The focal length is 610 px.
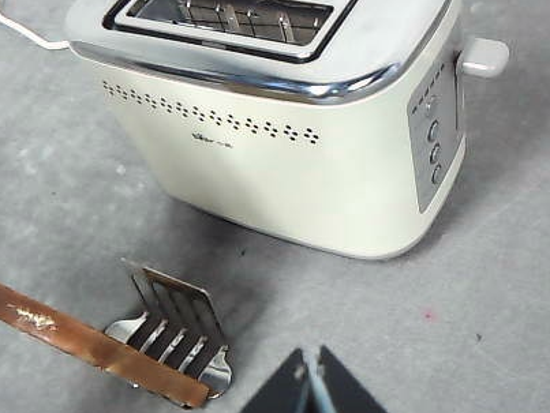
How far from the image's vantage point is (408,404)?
15.23 inches

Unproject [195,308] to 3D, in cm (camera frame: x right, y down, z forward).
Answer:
(-6.0, 7.8, 46.6)

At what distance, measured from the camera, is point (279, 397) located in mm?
102

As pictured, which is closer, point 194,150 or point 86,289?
point 194,150

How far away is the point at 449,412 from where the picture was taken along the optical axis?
37.7cm

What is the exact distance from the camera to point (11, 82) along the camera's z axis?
0.722m

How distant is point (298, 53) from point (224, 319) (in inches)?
8.46

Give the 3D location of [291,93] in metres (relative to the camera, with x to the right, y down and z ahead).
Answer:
(0.009, -0.060, 0.331)

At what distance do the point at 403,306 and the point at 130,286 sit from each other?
0.221 meters

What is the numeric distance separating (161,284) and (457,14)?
10.35 inches

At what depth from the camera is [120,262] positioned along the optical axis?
0.522m

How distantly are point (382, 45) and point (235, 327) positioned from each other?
233 millimetres

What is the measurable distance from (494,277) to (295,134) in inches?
7.26

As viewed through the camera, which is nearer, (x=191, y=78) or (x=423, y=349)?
(x=191, y=78)

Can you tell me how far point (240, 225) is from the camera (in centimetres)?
50.0

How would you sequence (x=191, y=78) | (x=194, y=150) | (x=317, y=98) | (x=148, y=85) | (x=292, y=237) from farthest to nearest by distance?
(x=292, y=237) > (x=194, y=150) > (x=148, y=85) > (x=191, y=78) > (x=317, y=98)

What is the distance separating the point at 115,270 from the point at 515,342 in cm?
31.8

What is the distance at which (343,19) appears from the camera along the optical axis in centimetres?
35.1

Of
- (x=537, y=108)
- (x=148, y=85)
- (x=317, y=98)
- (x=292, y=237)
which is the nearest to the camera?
(x=317, y=98)

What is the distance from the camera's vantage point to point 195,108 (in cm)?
38.4

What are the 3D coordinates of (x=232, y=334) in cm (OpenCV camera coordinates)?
(-3.1, 9.5, 45.3)

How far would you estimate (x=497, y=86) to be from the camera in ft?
1.756

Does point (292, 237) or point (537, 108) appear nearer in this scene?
point (292, 237)
